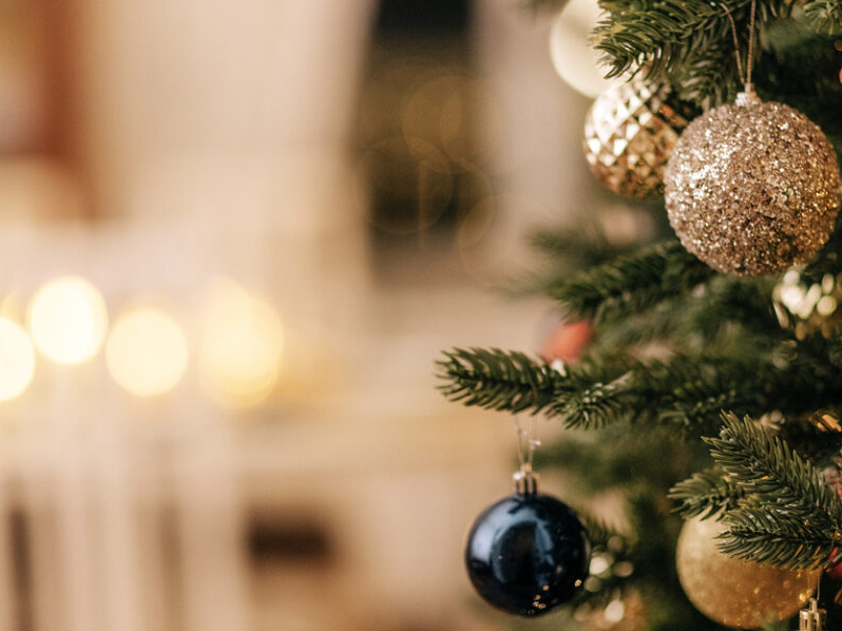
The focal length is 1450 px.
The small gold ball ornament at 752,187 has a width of 78 millimetres.
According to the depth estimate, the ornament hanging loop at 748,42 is 688 millimetres from the camera.
